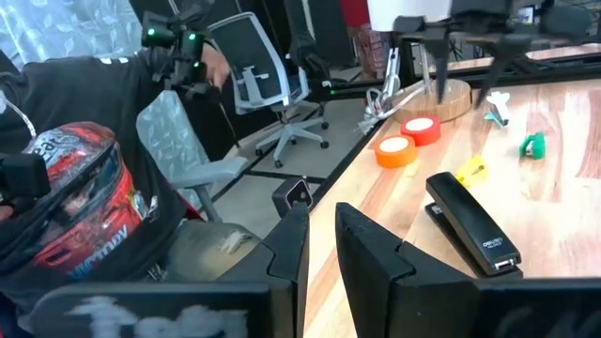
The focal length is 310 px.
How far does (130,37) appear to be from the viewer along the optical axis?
2055 mm

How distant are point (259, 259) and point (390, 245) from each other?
31 millimetres

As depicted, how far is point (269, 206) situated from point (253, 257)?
6.824 feet

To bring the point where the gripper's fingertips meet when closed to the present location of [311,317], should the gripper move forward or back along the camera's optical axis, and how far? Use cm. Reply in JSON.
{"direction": "forward", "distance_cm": 18.8}

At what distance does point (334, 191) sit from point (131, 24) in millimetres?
2223

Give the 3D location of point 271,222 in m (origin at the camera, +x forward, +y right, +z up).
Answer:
(1.963, -0.173, -0.347)

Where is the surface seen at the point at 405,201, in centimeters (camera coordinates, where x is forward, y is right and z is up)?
(39.7, 13.8, -4.4)

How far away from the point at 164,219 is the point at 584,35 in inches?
28.19

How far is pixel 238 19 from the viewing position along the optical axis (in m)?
2.145

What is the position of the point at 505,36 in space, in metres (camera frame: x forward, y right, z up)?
(0.318, 0.217, 0.138)

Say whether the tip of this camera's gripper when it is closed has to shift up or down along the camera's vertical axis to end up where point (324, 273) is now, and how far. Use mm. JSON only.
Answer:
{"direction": "down", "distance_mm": 98}

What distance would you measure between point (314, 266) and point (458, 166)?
0.242 metres

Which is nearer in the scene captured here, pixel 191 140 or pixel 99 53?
pixel 99 53

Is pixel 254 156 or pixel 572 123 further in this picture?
pixel 254 156

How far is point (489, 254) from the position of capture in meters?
0.256

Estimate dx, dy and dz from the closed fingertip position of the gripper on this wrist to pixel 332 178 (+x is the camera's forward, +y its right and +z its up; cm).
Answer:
(38.9, 4.5, 0.1)

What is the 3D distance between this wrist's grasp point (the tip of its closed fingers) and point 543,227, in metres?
0.301

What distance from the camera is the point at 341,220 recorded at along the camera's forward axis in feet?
0.322

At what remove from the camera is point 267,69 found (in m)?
2.295

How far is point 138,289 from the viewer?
3.5 cm

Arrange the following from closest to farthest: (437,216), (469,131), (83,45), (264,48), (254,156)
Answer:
(437,216), (469,131), (83,45), (264,48), (254,156)

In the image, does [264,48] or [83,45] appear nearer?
[83,45]

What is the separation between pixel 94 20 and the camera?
1843 mm

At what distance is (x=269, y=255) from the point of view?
0.225 feet

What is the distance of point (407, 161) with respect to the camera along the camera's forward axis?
46.3cm

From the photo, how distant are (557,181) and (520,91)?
0.894ft

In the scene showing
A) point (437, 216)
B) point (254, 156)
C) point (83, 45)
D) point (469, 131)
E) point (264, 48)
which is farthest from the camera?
point (254, 156)
